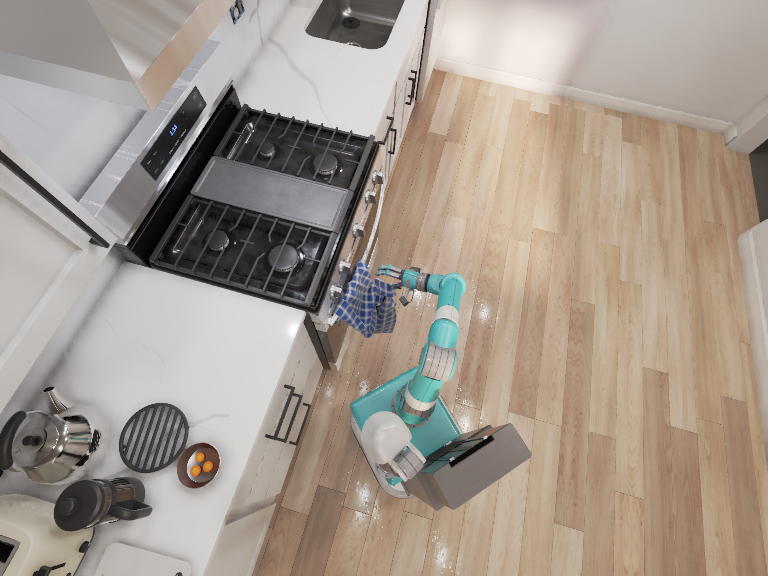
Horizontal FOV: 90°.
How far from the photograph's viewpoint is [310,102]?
64.05 inches

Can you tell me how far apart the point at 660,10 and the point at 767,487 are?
276.9 centimetres

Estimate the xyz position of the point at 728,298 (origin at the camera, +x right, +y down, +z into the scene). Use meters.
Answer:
(2.115, 0.064, 2.368)

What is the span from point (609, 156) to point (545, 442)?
2102 mm

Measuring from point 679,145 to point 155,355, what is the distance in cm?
360.5

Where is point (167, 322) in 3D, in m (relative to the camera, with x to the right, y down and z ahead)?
(-0.676, 0.108, 1.205)

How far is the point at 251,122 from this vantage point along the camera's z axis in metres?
1.56

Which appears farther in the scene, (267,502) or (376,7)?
(376,7)

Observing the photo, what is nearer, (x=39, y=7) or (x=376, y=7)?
(x=39, y=7)

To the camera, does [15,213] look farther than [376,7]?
No

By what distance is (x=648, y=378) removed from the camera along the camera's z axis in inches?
84.16

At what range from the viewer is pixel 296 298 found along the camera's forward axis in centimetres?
125.0

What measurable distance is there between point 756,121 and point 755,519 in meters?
2.54

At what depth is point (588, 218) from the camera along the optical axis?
8.431 feet

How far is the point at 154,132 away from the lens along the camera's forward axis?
1.15m

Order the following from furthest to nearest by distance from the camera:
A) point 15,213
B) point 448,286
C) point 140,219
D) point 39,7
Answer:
1. point 140,219
2. point 448,286
3. point 15,213
4. point 39,7

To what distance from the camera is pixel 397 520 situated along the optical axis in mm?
1802

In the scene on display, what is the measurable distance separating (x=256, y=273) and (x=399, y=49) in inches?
50.01

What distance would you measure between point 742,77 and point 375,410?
3304 mm

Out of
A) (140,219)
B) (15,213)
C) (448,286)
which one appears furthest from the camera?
(140,219)

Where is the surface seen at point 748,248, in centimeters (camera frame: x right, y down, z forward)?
(231.0, -25.0, 244.4)

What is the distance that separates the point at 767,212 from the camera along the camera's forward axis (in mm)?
2661

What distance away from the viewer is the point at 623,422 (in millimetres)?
2033
